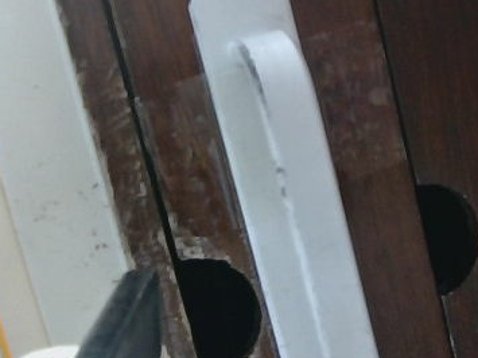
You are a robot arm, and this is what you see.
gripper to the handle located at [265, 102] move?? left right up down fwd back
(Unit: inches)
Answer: left by 0.8, up by 1.6, forward by 0.3
